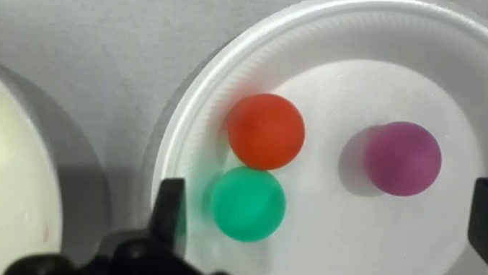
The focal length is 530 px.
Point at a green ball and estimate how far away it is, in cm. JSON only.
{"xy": [248, 204], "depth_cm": 27.7}
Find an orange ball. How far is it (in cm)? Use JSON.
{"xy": [265, 131], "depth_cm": 27.3}
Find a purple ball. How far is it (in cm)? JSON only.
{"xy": [402, 159], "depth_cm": 27.7}
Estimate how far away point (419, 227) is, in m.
0.322
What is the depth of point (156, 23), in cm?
28.6
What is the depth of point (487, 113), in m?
0.306
